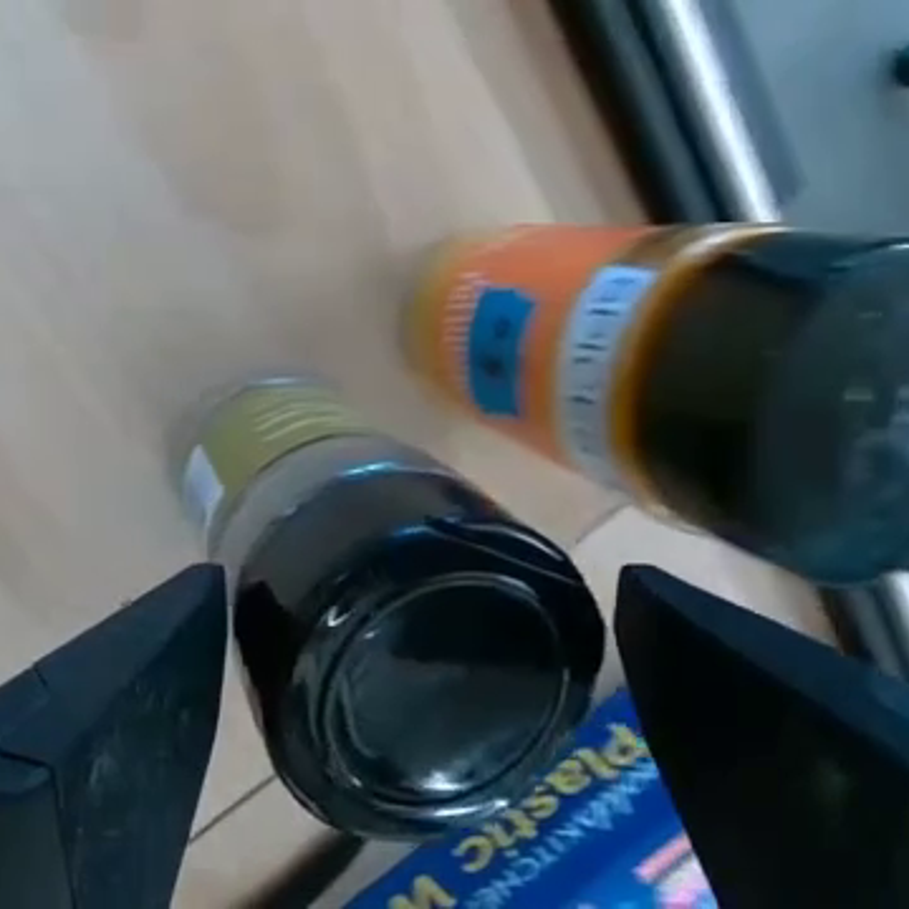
To bring the black-capped spice jar near column 415, row 662 horizontally closer to the orange-labelled jar near column 635, row 354, is moving it leftward in the image the wrong way? Answer: yes
If the orange-labelled jar near column 635, row 354 were shoved to the right across the picture, would it head toward the middle or the edge? Answer: the edge
